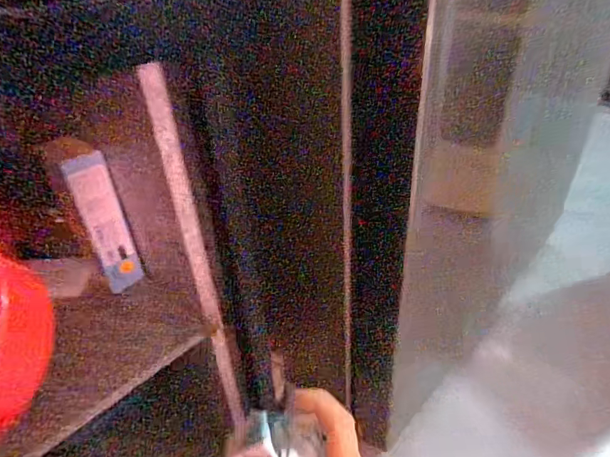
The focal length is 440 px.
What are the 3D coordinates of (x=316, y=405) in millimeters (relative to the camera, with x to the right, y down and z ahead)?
(8, 119, 294)

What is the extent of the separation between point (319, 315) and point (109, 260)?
0.290 metres

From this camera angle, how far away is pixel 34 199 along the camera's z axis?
1.824 ft

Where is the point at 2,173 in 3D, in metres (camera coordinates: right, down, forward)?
(-0.346, -0.063, 0.528)

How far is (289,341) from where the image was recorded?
0.640 metres

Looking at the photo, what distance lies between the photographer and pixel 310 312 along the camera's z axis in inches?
25.14

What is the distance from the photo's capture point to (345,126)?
1.581 feet

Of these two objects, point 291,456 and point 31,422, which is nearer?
point 291,456

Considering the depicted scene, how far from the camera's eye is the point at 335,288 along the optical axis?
0.629 m

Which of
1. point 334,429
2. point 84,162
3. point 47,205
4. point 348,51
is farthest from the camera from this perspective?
point 47,205

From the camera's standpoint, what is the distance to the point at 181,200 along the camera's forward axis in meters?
0.445

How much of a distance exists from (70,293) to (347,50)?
0.467 m

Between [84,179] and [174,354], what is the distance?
22.9cm

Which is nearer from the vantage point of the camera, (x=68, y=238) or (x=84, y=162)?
(x=84, y=162)

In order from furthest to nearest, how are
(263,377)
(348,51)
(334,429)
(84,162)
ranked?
(263,377) → (84,162) → (348,51) → (334,429)

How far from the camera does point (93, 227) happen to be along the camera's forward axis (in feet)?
1.803

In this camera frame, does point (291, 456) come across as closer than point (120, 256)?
Yes

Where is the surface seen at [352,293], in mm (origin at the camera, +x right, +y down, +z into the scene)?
(69, 95, 630)

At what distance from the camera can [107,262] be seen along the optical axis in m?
0.577

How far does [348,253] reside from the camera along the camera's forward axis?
0.590m

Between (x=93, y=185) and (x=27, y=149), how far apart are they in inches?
3.39

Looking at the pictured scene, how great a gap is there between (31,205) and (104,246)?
96mm

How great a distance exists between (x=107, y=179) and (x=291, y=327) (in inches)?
12.30
